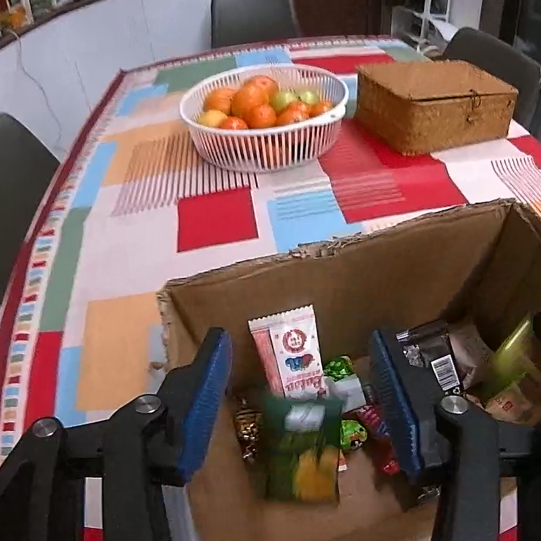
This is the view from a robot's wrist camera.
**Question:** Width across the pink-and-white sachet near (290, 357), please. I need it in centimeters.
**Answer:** 4cm.

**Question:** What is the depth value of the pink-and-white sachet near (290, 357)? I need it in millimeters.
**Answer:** 209mm.

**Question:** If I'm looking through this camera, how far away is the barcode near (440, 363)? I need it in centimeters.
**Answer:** 23cm.

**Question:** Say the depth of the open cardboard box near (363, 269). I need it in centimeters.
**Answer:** 21cm.

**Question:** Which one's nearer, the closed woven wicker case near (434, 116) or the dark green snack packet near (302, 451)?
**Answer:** The dark green snack packet.

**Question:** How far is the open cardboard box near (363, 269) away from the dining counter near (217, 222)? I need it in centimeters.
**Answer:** 26cm.

